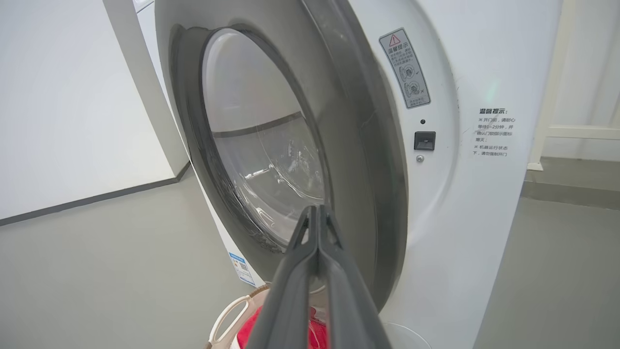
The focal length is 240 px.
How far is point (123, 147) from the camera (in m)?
1.265
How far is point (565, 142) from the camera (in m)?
0.784
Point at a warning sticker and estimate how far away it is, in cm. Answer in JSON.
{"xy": [404, 68], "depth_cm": 24.0}
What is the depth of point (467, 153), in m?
0.228
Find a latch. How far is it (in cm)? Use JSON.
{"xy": [424, 140], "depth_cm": 25.9}
